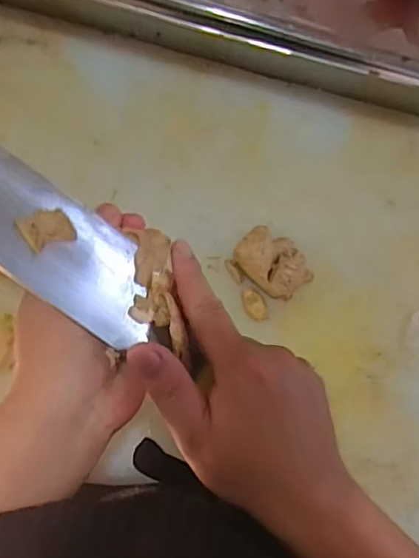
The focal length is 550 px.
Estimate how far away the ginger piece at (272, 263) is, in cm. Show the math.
Endpoints: (242, 236), (302, 286)
True size ≈ 6.8 cm
Apparent size = √((302 - 242)² + (286 - 236)²) = 78 px
Depth = focal length · true size / apparent size = 550 · 6.8 / 78 = 47.9 cm
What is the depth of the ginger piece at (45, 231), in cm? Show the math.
Endpoints: (21, 237), (70, 220)
True size ≈ 2.4 cm
Apparent size = √((70 - 21)² + (237 - 220)²) = 52 px
Depth = focal length · true size / apparent size = 550 · 2.4 / 52 = 25.4 cm
